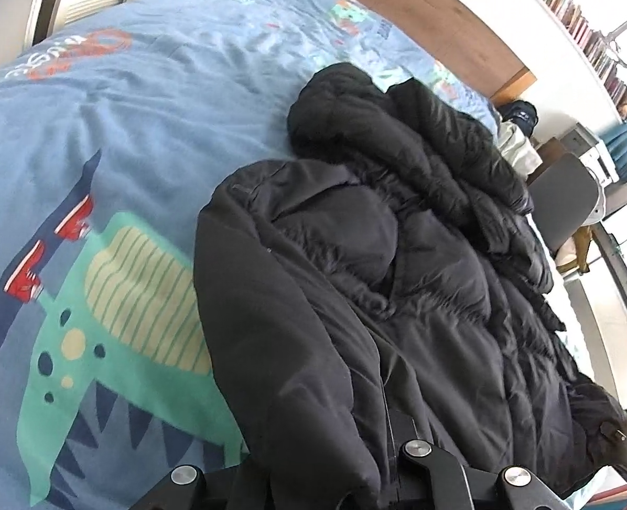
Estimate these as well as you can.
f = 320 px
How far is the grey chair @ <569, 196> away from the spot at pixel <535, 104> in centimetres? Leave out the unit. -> 79.5
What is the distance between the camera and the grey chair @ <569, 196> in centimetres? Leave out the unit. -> 124.4
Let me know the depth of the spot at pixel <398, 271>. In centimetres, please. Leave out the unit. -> 24.8
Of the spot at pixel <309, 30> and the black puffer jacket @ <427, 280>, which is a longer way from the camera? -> spot at pixel <309, 30>
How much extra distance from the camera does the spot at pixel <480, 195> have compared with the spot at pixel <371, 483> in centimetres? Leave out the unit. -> 31.7
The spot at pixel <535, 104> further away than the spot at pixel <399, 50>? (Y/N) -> Y
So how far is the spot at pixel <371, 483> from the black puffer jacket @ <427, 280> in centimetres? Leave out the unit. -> 20.9
